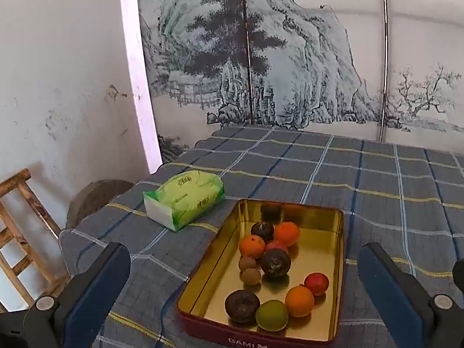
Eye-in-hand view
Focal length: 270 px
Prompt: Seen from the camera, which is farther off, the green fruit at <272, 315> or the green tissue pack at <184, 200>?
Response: The green tissue pack.

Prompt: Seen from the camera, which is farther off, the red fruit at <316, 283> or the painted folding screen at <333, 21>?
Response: The painted folding screen.

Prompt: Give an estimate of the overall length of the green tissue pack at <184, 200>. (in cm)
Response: Approx. 15.9 centimetres.

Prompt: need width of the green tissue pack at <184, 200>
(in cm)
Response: Approx. 8.7 centimetres.

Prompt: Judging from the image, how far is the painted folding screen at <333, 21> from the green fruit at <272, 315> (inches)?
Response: Approx. 34.5 inches.

